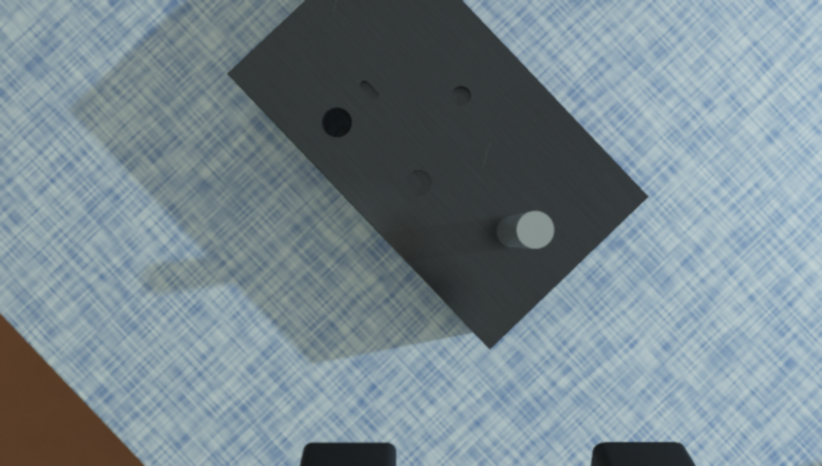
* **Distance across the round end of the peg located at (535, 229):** 0.6 inches
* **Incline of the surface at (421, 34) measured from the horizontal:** 0°
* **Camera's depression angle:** 89°
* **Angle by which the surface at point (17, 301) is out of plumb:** 90°
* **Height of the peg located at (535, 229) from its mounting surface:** 2.3 inches
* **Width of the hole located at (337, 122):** 0.6 inches
